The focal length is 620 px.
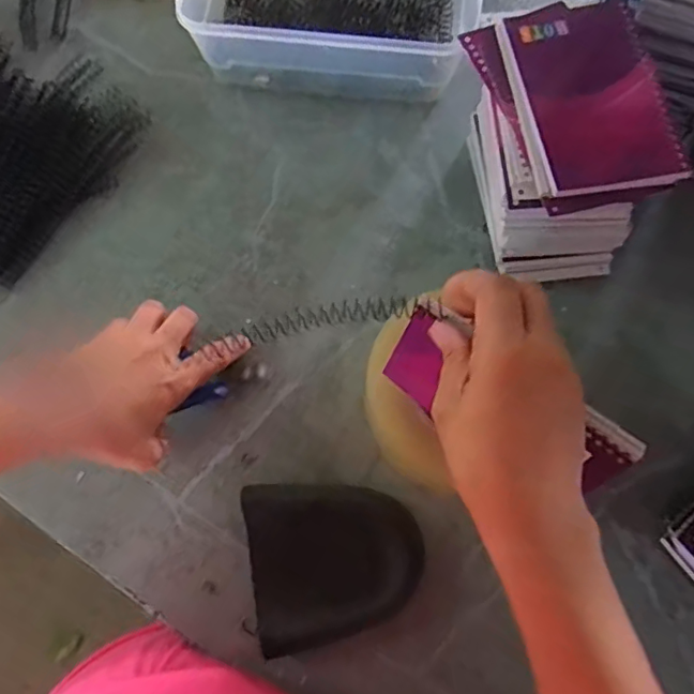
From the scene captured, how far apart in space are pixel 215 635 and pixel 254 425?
0.444 ft

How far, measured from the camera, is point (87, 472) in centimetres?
42.2

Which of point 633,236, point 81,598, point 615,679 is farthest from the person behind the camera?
point 81,598

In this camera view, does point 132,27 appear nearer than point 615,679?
No

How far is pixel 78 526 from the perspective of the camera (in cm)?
40.6

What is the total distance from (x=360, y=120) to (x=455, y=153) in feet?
0.287

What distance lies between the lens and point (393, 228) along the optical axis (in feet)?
1.584

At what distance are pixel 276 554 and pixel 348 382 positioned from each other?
0.126 m

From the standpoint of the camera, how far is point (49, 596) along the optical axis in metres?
1.183

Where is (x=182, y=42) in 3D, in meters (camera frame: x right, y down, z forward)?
(-0.146, -0.271, 0.544)

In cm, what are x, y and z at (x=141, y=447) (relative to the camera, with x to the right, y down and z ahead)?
(-12.3, 6.0, 36.6)

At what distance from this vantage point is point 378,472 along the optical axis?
16.36 inches

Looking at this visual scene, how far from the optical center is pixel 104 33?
55.1 cm

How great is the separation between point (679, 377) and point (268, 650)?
32.9cm

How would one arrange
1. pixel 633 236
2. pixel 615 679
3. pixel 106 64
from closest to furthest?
pixel 615 679
pixel 633 236
pixel 106 64

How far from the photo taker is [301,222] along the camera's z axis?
486mm

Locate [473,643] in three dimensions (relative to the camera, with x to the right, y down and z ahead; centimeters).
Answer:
(7.9, 18.4, 38.5)

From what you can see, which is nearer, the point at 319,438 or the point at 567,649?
the point at 567,649

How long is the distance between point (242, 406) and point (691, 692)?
1.101 feet

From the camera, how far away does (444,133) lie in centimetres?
51.8

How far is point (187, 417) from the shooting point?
426 millimetres

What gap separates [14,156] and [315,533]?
35.8cm

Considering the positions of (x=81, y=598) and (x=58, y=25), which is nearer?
(x=58, y=25)
